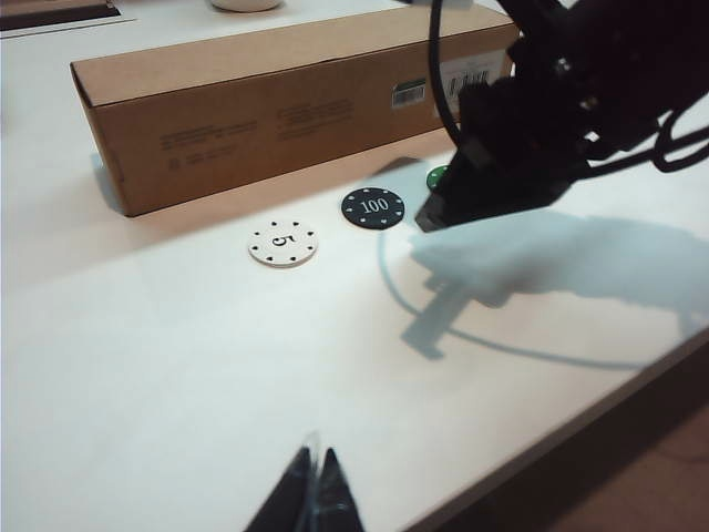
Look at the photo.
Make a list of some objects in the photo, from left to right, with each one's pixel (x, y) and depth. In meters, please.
- brown cardboard box: [171, 125], 0.273 m
- white poker chip: [283, 244], 0.277 m
- black poker chip: [366, 207], 0.305 m

